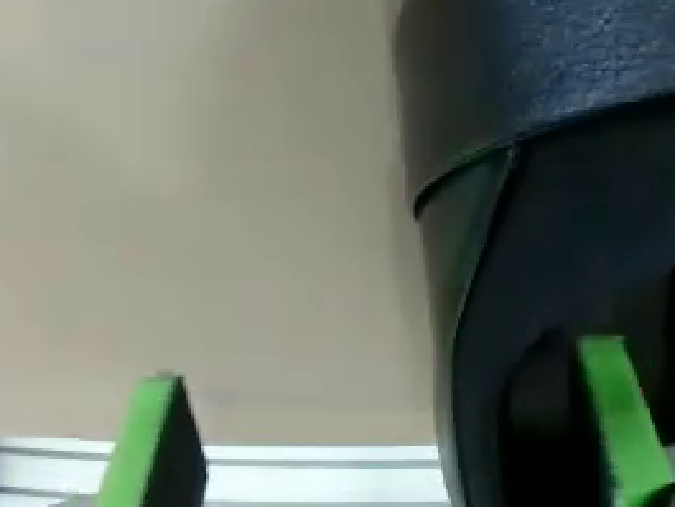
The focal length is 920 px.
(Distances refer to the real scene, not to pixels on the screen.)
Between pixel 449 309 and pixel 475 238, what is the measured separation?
0.037ft

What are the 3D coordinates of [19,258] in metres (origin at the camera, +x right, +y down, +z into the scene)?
(-0.072, 0.002, 0.201)

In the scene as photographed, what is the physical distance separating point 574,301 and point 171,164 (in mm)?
113

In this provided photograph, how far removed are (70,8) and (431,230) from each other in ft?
0.32

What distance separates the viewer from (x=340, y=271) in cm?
20.3

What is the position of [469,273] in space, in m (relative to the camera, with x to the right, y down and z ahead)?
(0.014, 0.002, 0.100)

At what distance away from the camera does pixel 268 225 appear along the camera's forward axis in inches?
7.73

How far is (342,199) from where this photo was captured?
19.3 cm

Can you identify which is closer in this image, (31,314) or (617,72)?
(617,72)

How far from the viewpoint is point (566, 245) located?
91 millimetres

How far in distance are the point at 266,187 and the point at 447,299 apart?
91 millimetres

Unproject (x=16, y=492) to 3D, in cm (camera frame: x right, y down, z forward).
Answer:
(-16.4, 12.6, 44.7)

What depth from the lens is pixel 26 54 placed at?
0.568 ft

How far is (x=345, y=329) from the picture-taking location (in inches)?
8.36

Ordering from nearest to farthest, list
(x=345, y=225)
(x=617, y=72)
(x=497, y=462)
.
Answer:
(x=617, y=72)
(x=497, y=462)
(x=345, y=225)

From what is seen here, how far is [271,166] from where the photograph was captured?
18.8cm

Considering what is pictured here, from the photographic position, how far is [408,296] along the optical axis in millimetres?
207

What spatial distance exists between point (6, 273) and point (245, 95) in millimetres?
72

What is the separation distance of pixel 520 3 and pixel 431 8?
0.01m

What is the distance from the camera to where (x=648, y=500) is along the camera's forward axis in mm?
101

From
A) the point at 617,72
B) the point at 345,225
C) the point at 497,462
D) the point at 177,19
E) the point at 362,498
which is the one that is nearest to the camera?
the point at 617,72

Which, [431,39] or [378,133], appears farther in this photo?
[378,133]

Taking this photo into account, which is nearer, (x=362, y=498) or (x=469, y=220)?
(x=469, y=220)
